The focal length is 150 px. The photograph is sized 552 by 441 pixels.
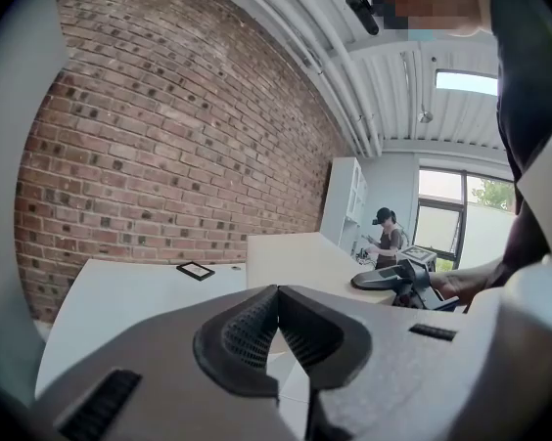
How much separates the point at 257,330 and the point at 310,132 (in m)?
1.673

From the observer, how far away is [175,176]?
2.063 ft

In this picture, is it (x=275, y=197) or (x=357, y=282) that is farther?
(x=275, y=197)

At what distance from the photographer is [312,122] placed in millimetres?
1380

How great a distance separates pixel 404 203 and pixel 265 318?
3142mm

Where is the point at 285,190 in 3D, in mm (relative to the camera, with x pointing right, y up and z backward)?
(80, 260, -1239)

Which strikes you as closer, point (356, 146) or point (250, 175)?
point (250, 175)

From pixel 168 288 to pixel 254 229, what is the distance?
2.233ft

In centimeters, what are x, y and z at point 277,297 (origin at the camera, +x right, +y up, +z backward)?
(0.1, -5.7, -10.3)

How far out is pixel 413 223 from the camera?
80.85 inches

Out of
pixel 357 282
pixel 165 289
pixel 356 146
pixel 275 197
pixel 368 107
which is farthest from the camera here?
pixel 356 146

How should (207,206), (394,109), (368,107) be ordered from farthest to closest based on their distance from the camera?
(394,109) → (368,107) → (207,206)

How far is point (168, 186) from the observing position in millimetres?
614

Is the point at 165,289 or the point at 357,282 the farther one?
the point at 165,289

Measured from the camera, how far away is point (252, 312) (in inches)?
3.09

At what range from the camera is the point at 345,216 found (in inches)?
61.16

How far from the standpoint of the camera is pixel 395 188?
2.263m

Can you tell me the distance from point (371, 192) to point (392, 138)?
125.8cm

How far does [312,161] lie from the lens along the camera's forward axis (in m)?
1.489

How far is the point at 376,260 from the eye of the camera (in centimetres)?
182.3

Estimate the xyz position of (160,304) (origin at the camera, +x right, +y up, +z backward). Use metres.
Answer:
(-0.397, -0.292, -0.394)

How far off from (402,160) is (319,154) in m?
2.093

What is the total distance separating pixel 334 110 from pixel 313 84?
22.33 inches
